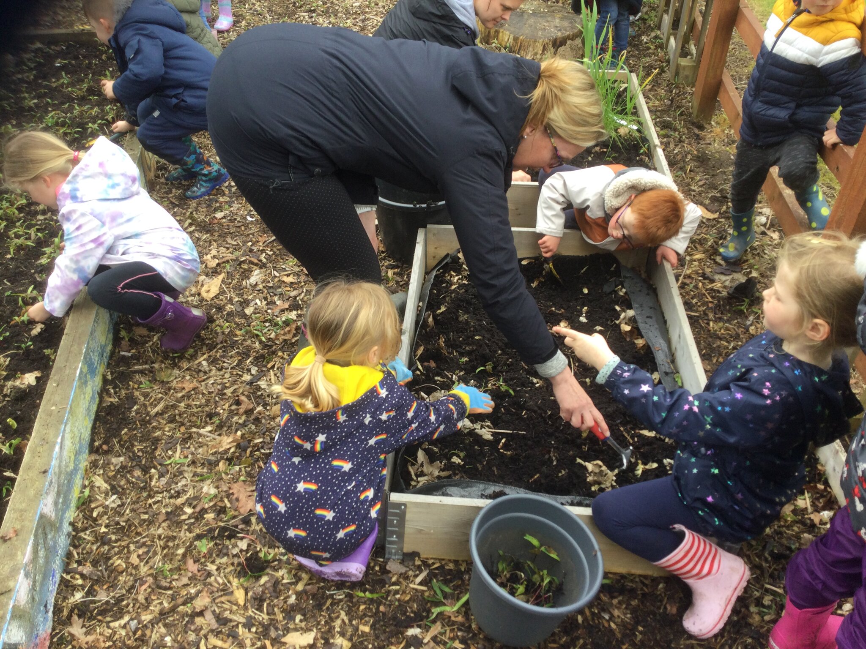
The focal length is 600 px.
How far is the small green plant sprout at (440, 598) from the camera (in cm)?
209.2
